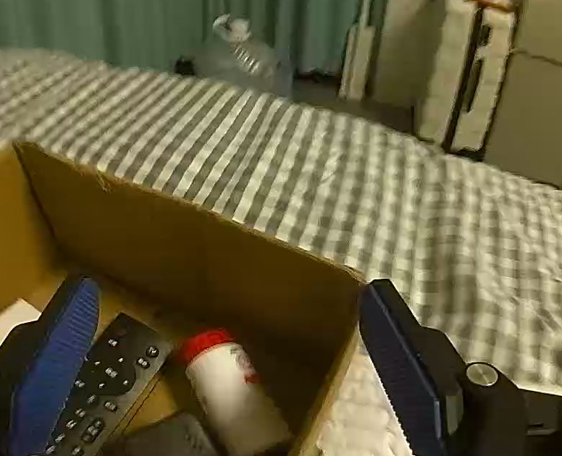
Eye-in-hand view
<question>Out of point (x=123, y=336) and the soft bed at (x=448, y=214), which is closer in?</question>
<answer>Point (x=123, y=336).</answer>
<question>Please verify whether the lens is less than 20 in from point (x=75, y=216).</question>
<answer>Yep.</answer>
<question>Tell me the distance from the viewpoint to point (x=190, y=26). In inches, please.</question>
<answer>78.9 in.</answer>
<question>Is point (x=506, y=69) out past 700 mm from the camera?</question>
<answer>Yep.</answer>
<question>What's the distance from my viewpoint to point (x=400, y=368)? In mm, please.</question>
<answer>92 mm.</answer>
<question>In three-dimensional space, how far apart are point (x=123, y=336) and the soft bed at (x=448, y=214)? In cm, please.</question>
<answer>25.9 cm.</answer>
